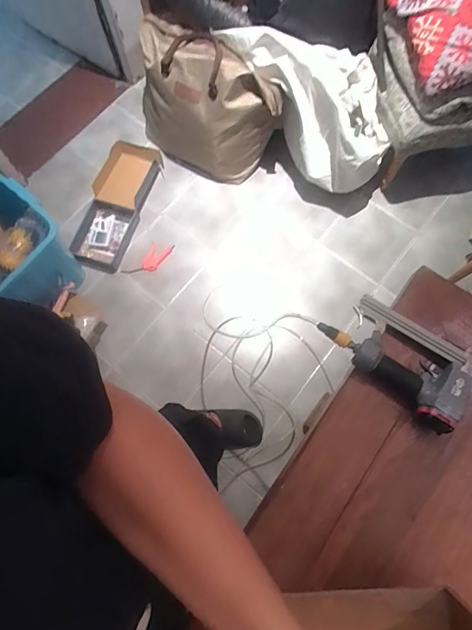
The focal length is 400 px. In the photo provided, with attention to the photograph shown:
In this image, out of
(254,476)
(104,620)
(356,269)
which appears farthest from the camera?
(356,269)

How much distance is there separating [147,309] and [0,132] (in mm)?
1087

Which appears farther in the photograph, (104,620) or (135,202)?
(135,202)

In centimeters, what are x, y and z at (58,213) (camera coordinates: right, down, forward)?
(-74.2, -42.4, 166.4)

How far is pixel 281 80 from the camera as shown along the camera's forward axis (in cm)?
138.8

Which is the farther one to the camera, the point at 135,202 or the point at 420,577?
the point at 135,202

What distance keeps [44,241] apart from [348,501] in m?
1.102

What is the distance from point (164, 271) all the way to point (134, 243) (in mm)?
183

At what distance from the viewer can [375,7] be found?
55.27 inches

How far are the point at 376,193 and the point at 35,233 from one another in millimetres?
1301

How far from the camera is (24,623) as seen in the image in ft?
1.095

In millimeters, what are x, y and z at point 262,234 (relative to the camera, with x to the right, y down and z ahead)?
(107, -329, 1631)

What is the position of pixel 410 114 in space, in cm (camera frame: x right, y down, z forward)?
(58.9, -67.4, 134.1)

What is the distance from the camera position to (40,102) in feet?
5.618

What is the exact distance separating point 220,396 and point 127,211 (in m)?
0.860

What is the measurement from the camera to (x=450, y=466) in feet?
2.220

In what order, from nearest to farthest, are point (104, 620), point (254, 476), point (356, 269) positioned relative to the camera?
point (104, 620) → point (254, 476) → point (356, 269)

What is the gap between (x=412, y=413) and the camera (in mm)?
695

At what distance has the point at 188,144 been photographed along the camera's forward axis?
5.434ft

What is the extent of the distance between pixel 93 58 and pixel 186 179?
0.897 meters

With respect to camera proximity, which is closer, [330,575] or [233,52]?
[330,575]

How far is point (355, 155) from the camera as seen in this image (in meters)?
1.370

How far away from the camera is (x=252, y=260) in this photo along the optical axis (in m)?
1.597
